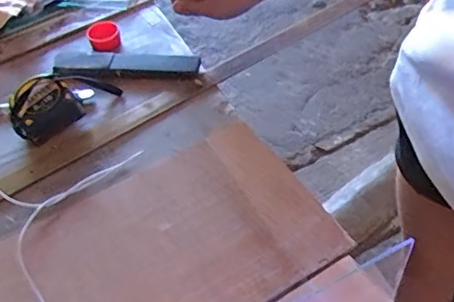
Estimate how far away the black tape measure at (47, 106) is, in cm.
58.8
